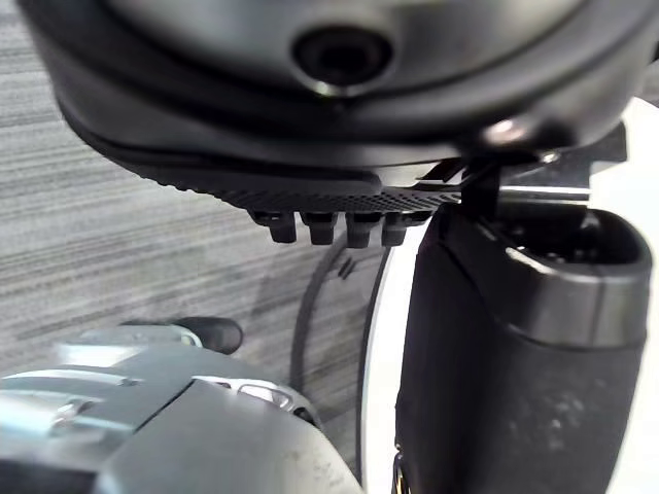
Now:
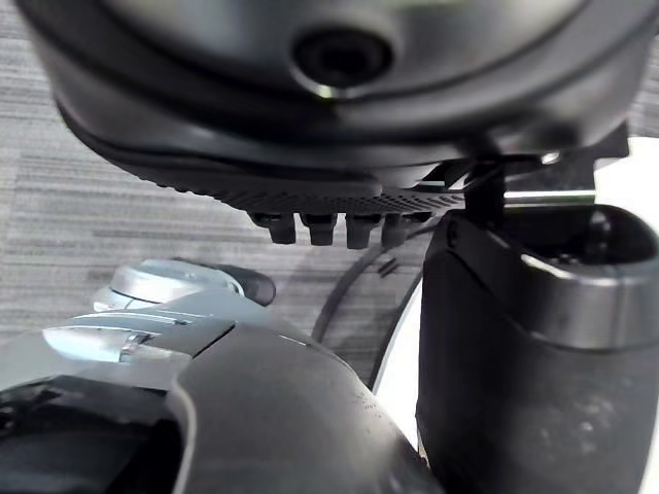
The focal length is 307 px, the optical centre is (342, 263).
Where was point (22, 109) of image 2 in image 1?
out of view
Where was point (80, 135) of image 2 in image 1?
on the gripper
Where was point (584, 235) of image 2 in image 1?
on the gripper
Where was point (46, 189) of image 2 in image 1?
out of view
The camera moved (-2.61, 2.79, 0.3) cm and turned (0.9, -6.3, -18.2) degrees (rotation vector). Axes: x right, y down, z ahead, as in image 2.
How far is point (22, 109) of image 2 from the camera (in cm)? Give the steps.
Match in image 1: out of view, so can't triangulate
Depth ≈ 50.1 cm
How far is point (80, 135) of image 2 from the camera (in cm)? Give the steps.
Match in image 1: it moves with the camera, so can't triangulate
Depth ≈ 5.4 cm
